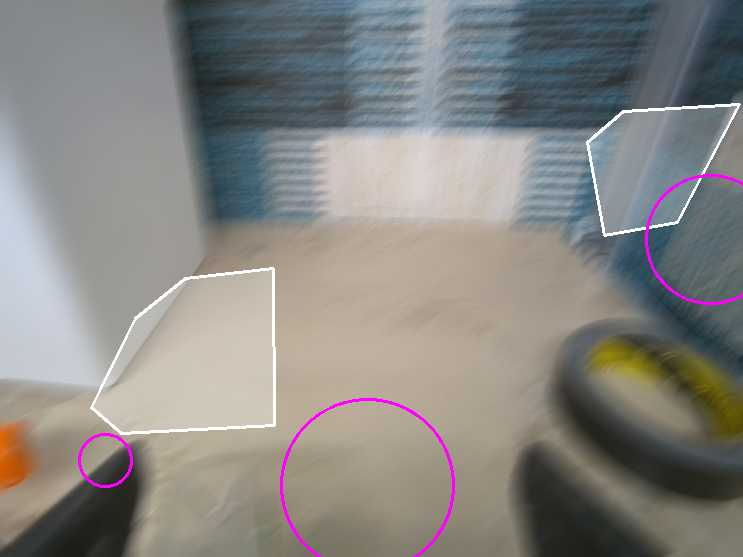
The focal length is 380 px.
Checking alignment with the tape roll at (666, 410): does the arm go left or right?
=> right
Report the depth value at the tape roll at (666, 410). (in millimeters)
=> 256 mm
